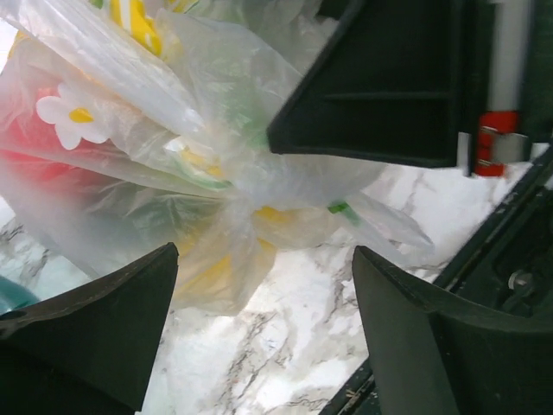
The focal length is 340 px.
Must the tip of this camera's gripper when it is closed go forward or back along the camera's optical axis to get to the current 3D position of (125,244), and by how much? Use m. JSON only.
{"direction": "forward", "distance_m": 0.122}

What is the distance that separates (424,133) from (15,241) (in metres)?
0.331

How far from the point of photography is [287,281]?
13.03 inches

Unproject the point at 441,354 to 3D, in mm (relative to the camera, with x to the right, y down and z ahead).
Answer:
(34, 30, 71)

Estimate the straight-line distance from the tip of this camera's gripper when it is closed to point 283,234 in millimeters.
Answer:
162

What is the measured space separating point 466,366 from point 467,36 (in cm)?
8.4

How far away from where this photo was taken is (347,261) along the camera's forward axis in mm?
340

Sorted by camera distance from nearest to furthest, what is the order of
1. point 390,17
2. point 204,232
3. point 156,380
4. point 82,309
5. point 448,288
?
point 82,309 < point 390,17 < point 204,232 < point 156,380 < point 448,288

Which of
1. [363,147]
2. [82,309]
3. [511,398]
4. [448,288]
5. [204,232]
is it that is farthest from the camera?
[448,288]

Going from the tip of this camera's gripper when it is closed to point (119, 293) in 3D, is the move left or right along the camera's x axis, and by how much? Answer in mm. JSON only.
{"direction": "left", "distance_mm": 39}

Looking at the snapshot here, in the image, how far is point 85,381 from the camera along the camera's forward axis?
0.263ft

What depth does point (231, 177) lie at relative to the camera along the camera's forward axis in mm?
169

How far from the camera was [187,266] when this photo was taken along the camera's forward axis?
0.275 meters

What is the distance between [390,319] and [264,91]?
0.115 m

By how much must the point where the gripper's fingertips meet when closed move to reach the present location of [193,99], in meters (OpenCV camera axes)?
(-0.033, -0.071, 0.008)

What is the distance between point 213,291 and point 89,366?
0.218 m

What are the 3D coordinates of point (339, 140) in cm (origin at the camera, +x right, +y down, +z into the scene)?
(2.5, -2.9, 13.8)

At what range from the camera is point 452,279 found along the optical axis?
1.187ft

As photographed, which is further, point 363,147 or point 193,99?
point 193,99

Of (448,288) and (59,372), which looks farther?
(448,288)

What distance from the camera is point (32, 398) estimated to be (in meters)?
0.065

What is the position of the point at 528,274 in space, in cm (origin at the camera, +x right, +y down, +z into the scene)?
(27.8, 7.0, 37.2)

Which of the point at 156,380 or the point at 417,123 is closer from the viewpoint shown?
the point at 417,123

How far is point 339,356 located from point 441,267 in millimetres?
144

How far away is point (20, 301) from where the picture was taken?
221 millimetres

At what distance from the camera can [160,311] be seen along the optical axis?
13.0 cm
